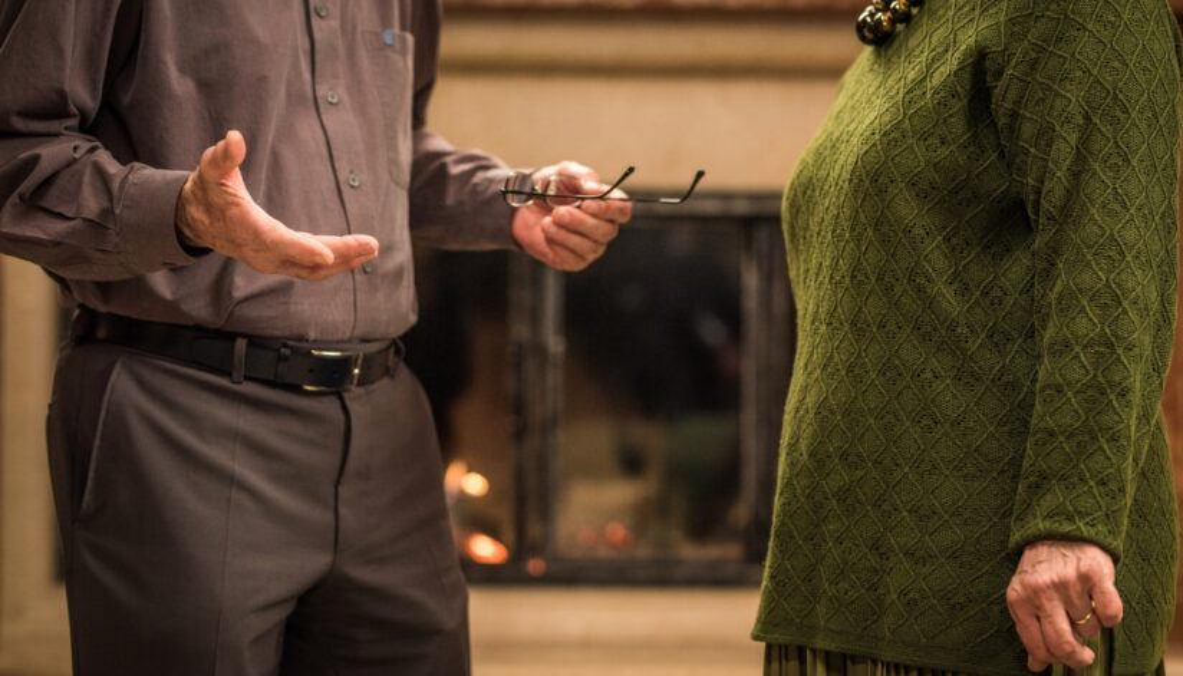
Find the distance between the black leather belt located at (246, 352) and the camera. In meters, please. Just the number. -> 1.910
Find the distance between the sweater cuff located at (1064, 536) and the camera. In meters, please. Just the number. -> 1.680
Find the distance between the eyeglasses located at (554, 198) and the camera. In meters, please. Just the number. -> 2.129
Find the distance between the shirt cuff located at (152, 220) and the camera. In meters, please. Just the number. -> 1.767
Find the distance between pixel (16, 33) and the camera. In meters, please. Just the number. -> 1.835
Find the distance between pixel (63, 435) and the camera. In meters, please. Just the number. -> 1.916
